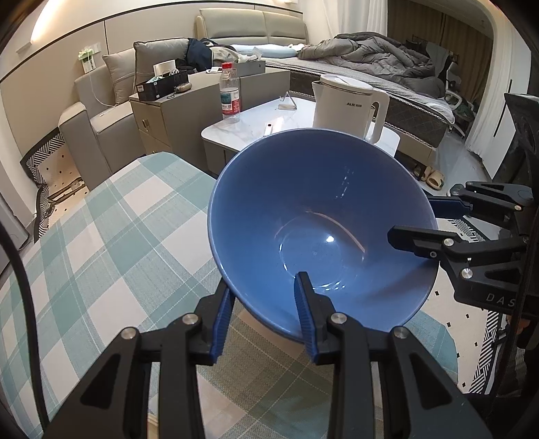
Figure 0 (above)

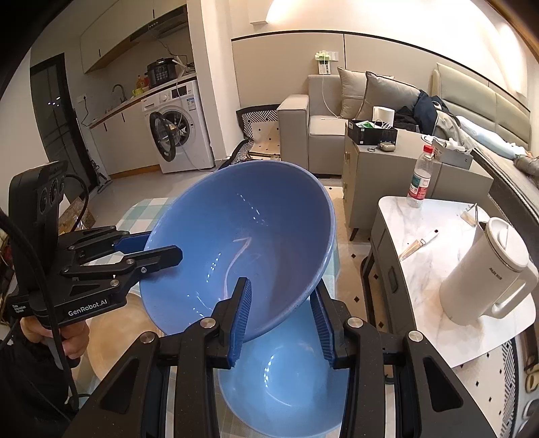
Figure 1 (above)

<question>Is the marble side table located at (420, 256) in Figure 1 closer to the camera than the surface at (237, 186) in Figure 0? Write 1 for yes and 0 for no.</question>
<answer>0</answer>
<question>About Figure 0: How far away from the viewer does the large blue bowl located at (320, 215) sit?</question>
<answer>0.206 m</answer>
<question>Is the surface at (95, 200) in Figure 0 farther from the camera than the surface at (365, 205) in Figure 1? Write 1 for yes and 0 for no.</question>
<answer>0</answer>
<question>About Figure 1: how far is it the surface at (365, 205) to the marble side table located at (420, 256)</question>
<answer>0.372 m</answer>
